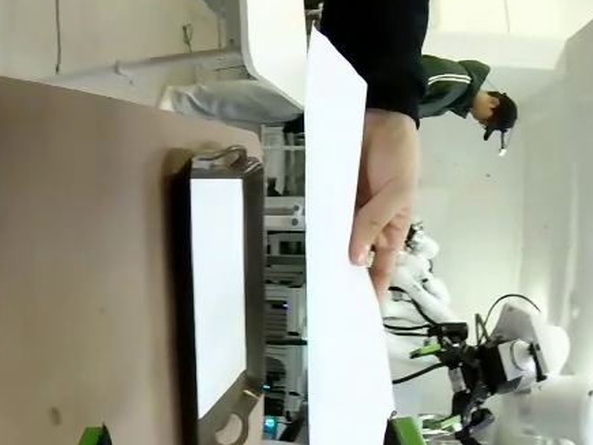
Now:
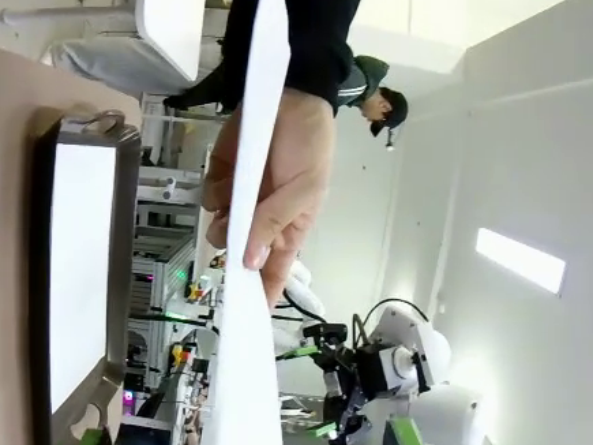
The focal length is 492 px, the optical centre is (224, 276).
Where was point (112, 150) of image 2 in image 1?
[239, 181]
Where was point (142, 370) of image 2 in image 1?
[281, 395]
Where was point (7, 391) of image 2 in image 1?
[159, 396]
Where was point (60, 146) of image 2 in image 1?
[193, 181]
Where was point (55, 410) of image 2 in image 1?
[202, 415]
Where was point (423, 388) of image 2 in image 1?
[539, 377]
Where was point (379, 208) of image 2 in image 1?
[506, 215]
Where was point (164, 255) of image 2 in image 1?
[297, 281]
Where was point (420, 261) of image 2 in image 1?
[551, 265]
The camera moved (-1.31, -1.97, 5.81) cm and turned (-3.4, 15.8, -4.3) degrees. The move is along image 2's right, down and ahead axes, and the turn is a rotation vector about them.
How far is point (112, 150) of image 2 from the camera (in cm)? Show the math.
In image 1: (239, 181)
Lens distortion: small
With the camera's turn undone = (239, 181) rotated by (3.4, -15.8, 4.3) degrees = (109, 143)
Disparity in y = 143 - 150 = -7 px, too small to triangulate
Depth by eye ≈ 61.8 cm
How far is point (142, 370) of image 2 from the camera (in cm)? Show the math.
In image 1: (281, 395)
Lens distortion: small
With the camera's turn undone = (281, 395) rotated by (3.4, -15.8, 4.3) degrees = (137, 364)
Disparity in y = 364 - 370 = -6 px, too small to triangulate
Depth by eye ≈ 233.3 cm
